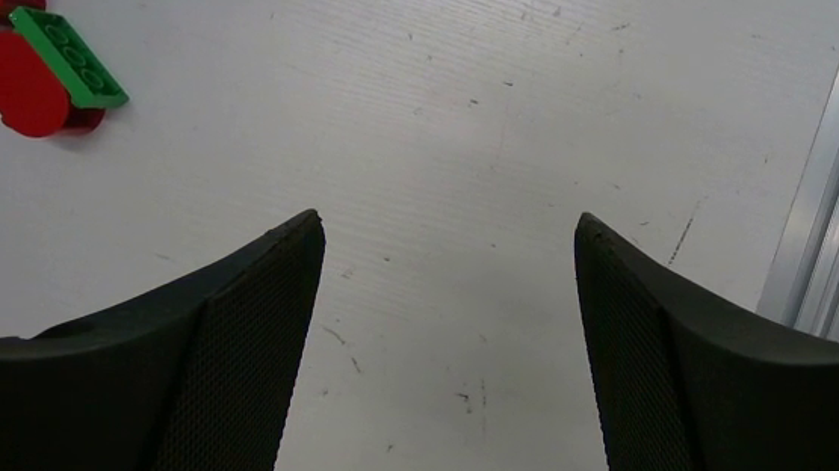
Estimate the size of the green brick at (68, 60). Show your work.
True size ≈ 6.7 cm
Edges: (26, 8), (107, 108)
Size in pixels = √((107 - 26)² + (108 - 8)²) = 129 px
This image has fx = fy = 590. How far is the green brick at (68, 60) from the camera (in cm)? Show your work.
Depth = focal length × true size / size in pixels = 590 × 6.7 / 129 = 30.6 cm
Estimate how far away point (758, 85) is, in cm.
33.1
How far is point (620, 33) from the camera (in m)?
0.333
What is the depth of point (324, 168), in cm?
34.6
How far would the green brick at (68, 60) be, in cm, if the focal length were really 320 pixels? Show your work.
Depth = focal length × true size / size in pixels = 320 × 6.7 / 129 = 16.6 cm
